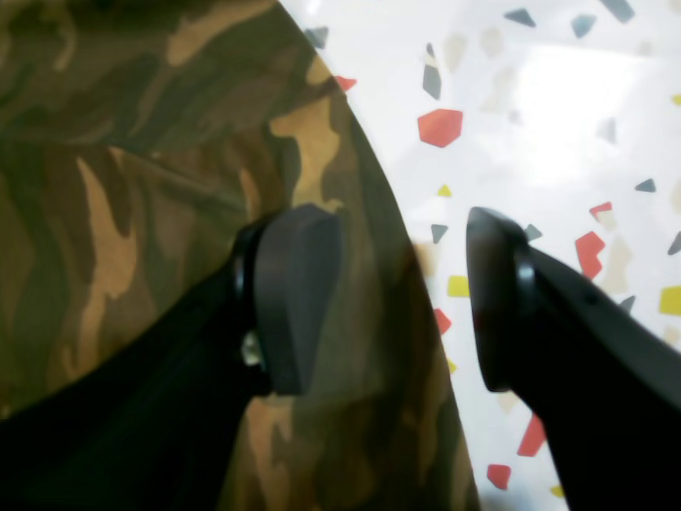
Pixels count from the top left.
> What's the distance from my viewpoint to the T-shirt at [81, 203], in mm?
Its depth is about 154 millimetres.
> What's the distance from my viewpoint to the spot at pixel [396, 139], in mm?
Its depth is about 134 millimetres.
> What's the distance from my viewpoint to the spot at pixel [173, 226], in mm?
Its depth is about 147 millimetres.
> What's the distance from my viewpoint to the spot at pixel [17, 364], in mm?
Its depth is about 160 millimetres.
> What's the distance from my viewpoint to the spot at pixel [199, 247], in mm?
Its depth is about 146 millimetres.
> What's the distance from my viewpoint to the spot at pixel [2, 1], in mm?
Its depth is about 140 millimetres.
